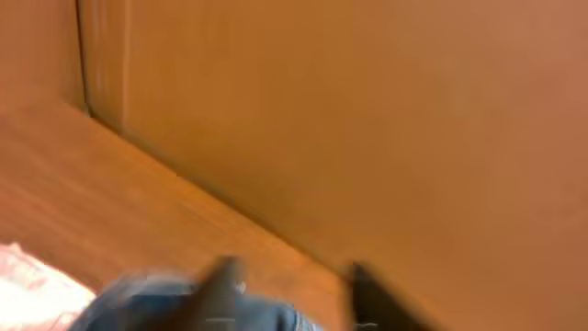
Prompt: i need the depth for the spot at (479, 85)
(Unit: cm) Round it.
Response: Approximately 28 cm

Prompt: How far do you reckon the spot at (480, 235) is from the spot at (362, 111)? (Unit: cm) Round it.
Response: Approximately 23 cm

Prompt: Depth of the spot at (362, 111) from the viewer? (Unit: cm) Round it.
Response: Approximately 34 cm

